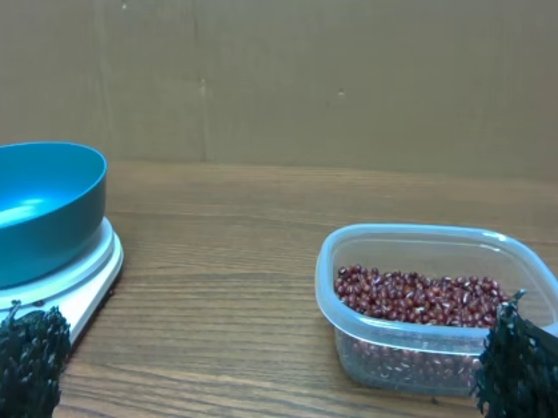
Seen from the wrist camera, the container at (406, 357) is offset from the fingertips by 0.076m right.
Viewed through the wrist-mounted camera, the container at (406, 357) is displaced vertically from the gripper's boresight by 0.137m down.
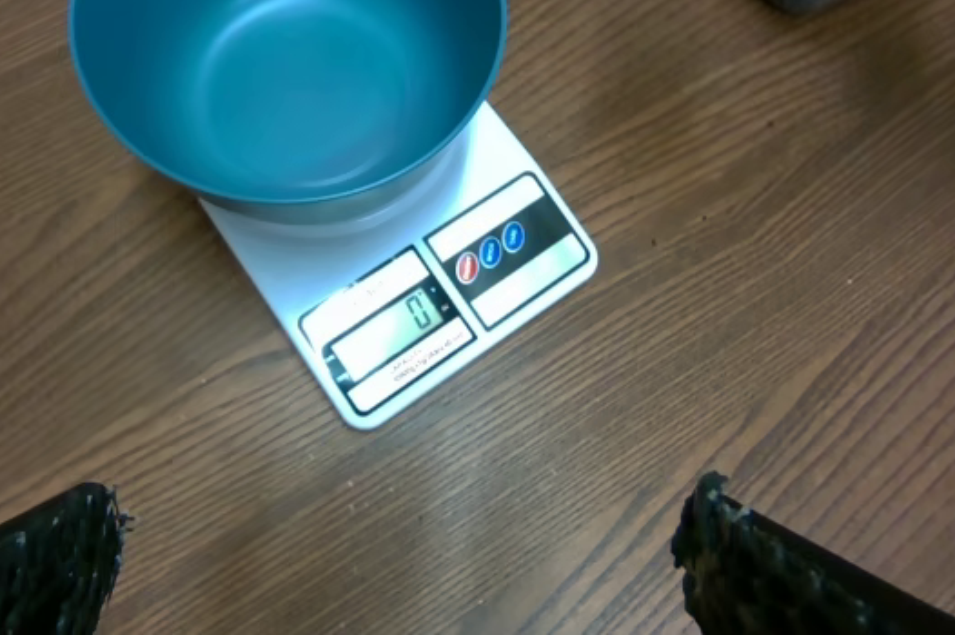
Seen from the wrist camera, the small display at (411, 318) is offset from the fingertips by 0.002m right.
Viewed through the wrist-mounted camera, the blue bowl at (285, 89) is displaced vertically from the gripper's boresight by 0.043m up.
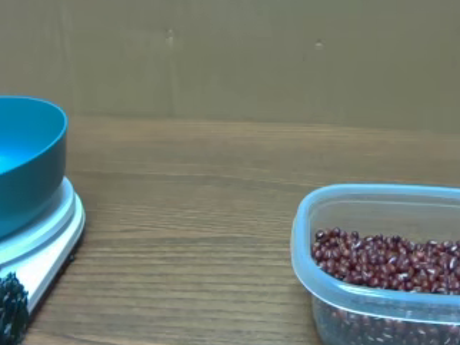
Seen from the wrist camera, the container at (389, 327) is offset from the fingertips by 0.076m right.
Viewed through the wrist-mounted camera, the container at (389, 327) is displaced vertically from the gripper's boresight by 0.137m down.
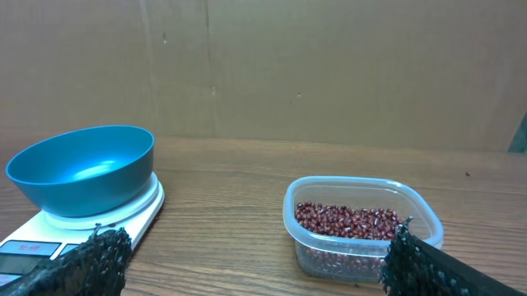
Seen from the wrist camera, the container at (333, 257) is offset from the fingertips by 0.070m right.
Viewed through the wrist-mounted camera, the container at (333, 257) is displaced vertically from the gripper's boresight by 0.136m down.
